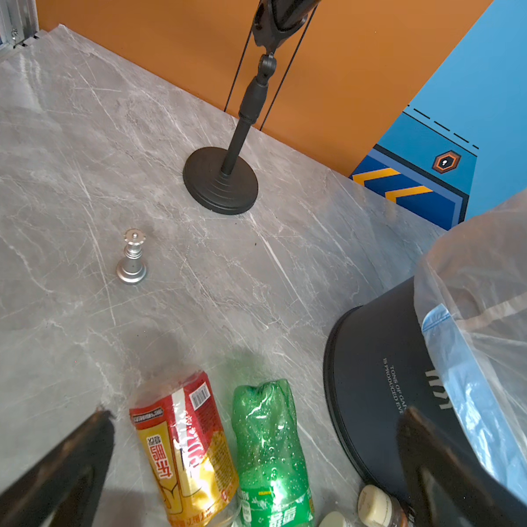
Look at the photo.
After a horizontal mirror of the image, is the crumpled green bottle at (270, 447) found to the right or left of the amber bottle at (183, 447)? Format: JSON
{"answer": "left"}

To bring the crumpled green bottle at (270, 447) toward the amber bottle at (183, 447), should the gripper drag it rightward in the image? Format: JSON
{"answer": "no"}

